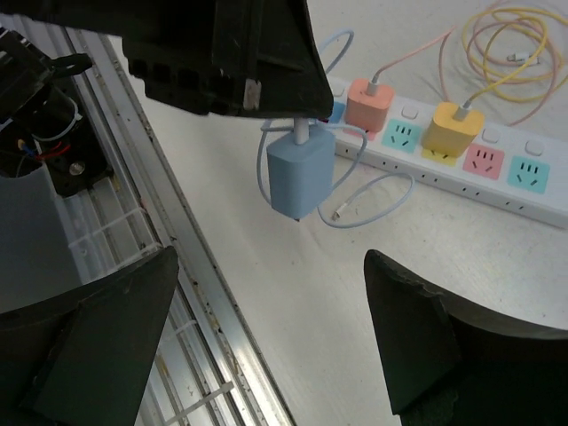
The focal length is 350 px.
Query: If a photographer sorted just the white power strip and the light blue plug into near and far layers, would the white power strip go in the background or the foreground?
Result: the background
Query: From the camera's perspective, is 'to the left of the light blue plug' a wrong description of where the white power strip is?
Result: yes
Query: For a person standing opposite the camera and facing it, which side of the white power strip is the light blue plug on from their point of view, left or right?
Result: right
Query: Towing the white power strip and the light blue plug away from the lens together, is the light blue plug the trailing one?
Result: yes
